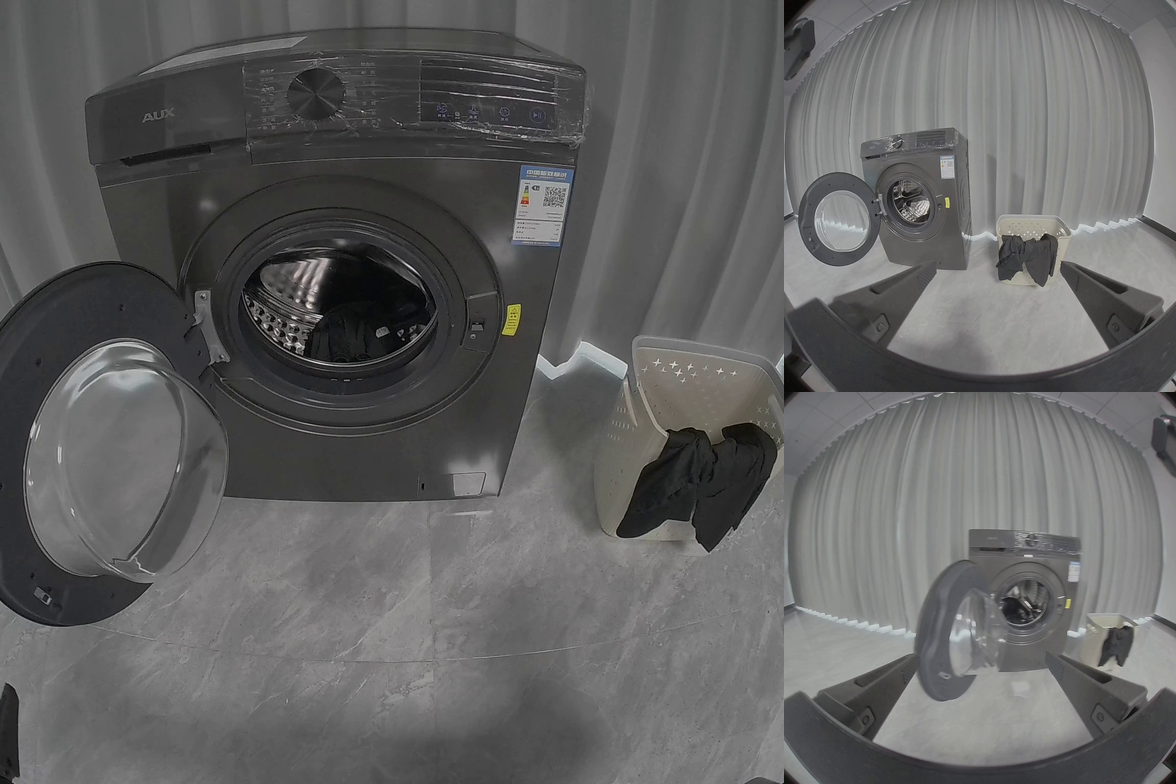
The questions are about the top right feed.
What's the length of the vector from the spot at (1088, 177) to the basket located at (1032, 227)?
74.9 centimetres
At what distance from the camera does the basket located at (1032, 227) appear?
78.8 centimetres
What is the distance between the spot at (967, 307) and the spot at (1108, 168), measured point to point?
159.8 centimetres
